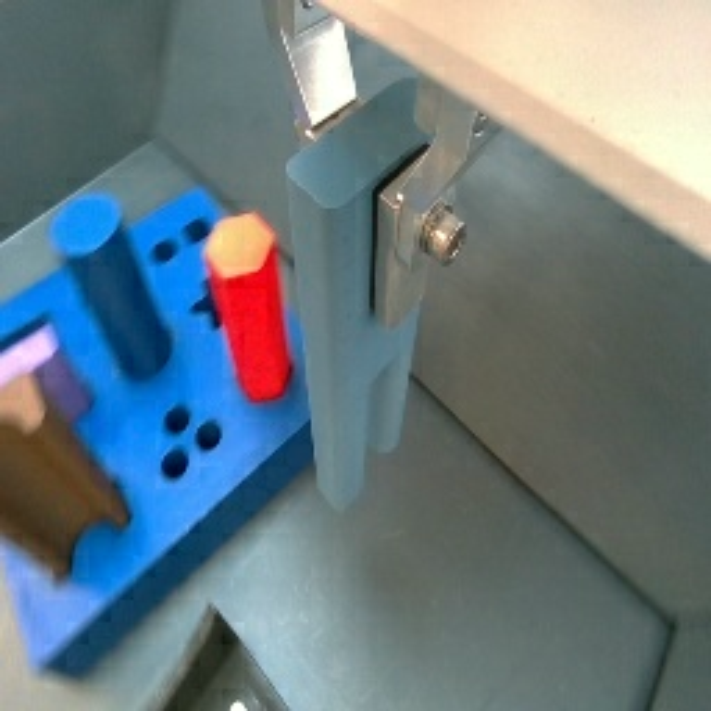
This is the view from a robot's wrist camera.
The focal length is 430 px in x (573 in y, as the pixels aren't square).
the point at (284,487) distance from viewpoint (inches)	13.6
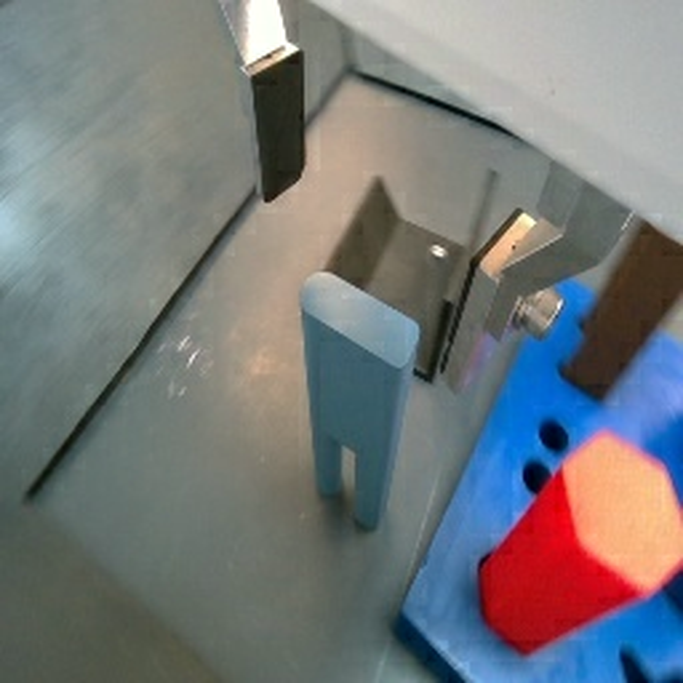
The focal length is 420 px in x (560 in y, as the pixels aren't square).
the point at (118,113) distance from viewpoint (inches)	14.0
